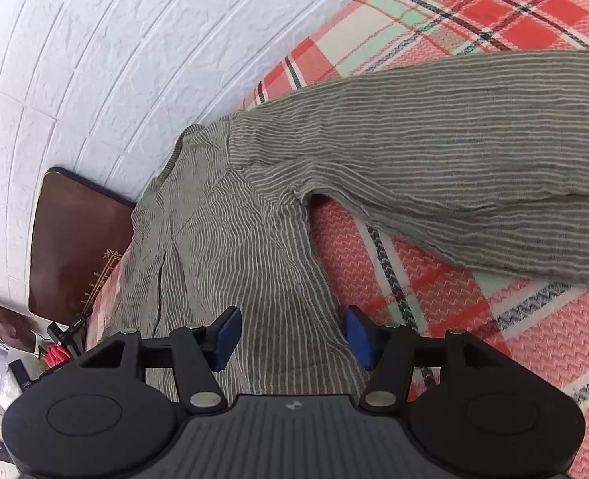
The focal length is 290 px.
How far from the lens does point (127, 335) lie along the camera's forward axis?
7.8 centimetres

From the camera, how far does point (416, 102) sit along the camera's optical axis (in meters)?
0.15

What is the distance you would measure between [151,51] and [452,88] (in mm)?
364

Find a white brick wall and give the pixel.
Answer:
[87, 62]

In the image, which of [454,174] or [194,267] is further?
[194,267]

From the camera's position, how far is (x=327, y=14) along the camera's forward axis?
0.31 metres

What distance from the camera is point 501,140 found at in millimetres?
111

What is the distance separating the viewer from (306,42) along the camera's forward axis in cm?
28.7

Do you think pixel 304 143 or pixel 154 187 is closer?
pixel 304 143

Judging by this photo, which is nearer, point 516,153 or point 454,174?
point 516,153

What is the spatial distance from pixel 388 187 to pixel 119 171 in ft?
1.53

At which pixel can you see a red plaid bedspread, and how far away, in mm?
(525, 342), 88 mm

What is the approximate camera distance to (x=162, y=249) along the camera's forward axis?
0.35m

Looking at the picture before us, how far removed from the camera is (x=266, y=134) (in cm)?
24.7

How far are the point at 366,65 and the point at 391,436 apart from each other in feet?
0.78

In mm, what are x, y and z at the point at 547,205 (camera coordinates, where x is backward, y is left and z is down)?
(-91, -106, -14)

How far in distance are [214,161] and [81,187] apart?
319mm

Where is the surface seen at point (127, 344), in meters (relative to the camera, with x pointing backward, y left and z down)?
(-0.073, 0.048, 0.030)

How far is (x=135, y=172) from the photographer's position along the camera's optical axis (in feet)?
1.49
